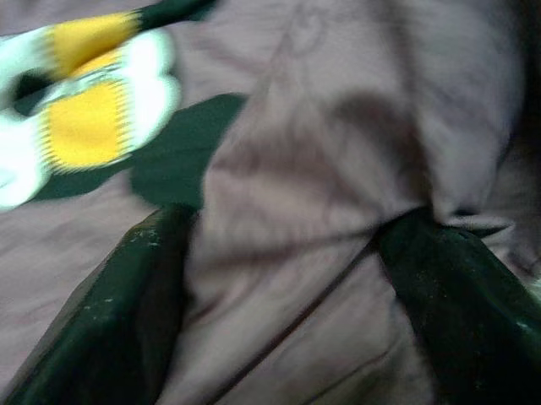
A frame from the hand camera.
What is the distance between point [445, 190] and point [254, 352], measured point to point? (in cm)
5.6 centimetres.

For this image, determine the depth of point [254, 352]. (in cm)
7.8 centimetres.

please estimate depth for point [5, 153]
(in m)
0.133 metres.

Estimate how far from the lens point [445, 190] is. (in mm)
75 millimetres.

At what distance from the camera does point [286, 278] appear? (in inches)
3.2 inches.

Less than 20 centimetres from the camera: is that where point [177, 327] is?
Yes.

